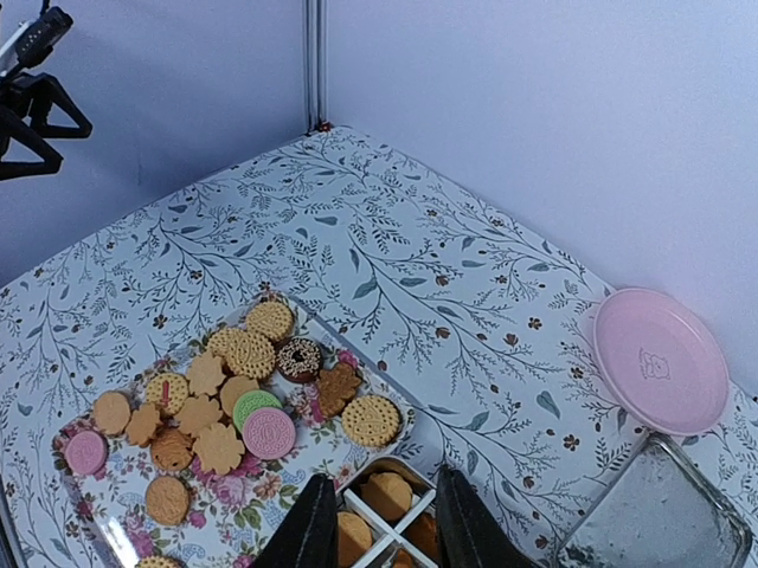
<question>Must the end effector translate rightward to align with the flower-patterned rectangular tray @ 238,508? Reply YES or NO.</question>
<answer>NO.</answer>
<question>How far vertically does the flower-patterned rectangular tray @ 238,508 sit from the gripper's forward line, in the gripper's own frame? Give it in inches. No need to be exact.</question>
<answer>Jog 8 inches down.</answer>
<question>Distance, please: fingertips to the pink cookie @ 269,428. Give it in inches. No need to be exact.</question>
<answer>It's 9 inches.</answer>
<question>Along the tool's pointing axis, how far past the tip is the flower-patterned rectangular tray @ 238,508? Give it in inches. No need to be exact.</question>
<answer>That'd be 4 inches.</answer>
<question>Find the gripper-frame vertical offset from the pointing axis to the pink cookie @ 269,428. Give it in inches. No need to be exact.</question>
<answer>Shift 6 inches down.</answer>
